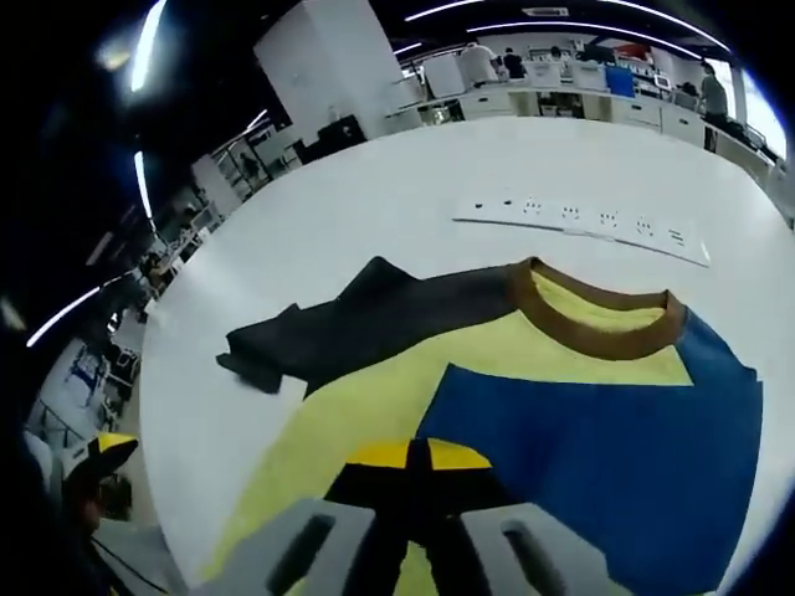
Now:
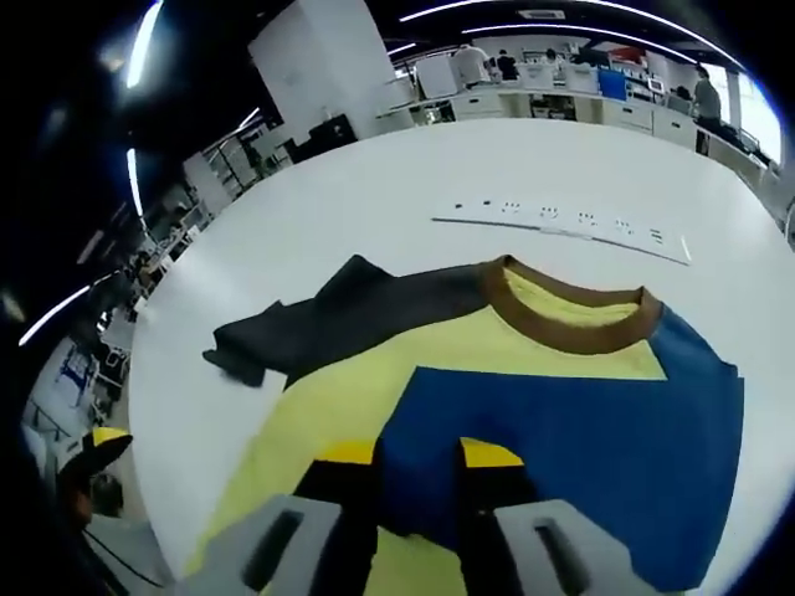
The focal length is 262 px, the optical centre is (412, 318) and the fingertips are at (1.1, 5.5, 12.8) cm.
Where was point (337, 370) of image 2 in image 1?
[362, 376]
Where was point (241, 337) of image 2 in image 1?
[256, 341]
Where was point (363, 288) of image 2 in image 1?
[386, 291]
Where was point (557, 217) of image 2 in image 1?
[579, 218]
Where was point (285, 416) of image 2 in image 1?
[306, 423]
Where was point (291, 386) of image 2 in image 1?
[312, 394]
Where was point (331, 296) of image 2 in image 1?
[352, 299]
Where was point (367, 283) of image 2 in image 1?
[389, 286]
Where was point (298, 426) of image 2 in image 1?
[321, 435]
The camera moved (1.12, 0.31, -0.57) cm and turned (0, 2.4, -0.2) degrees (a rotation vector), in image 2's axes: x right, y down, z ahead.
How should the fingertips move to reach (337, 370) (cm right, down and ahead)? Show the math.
Match in image 1: (362, 376)
Lens distortion: too large to triangulate
Depth by eye ≈ 17.6 cm
Right of the camera ≈ -5.3 cm
Down from the camera ≈ 3.7 cm
From the fingertips = (right, down, depth) − fingertips = (-5.3, 3.7, 17.6) − (1.1, 5.5, 12.8) = (-6.4, -1.8, 4.8) cm
Would closing now pinch that exact spot? no
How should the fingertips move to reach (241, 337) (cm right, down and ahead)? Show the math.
Match in image 1: (256, 341)
Lens distortion: too large to triangulate
Depth by eye ≈ 22.7 cm
Right of the camera ≈ -17.5 cm
Down from the camera ≈ 1.9 cm
From the fingertips = (right, down, depth) − fingertips = (-17.5, 1.9, 22.7) − (1.1, 5.5, 12.8) = (-18.6, -3.6, 9.9) cm
Would closing now pinch that exact spot? no
